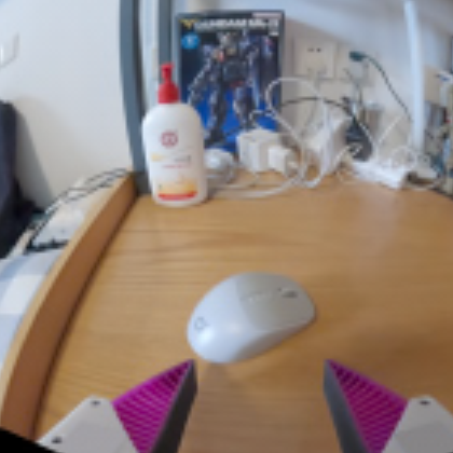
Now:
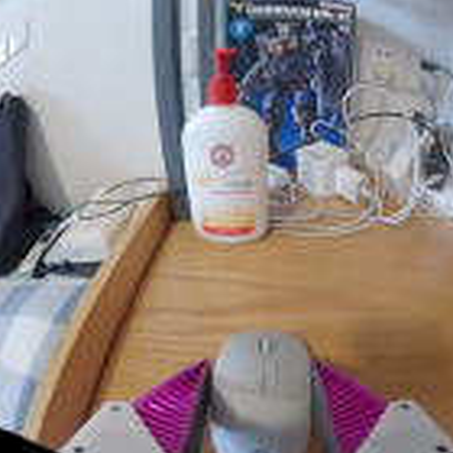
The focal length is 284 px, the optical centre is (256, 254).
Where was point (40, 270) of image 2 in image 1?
[30, 251]
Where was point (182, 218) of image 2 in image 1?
[145, 192]
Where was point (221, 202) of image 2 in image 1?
[170, 173]
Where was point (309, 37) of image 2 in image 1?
[244, 43]
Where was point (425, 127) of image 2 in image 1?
[352, 109]
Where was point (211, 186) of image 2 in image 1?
[163, 162]
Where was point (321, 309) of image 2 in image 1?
[244, 244]
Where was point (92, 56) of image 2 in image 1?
[72, 67]
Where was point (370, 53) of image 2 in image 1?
[302, 51]
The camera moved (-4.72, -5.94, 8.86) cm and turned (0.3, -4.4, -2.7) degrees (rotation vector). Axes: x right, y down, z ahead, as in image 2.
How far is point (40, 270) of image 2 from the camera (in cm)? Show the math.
Match in image 1: (30, 251)
Lens distortion: too large to triangulate
Estimated depth ~ 44.8 cm
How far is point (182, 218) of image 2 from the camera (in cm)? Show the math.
Match in image 1: (145, 192)
Lens distortion: too large to triangulate
Estimated depth ~ 35.7 cm
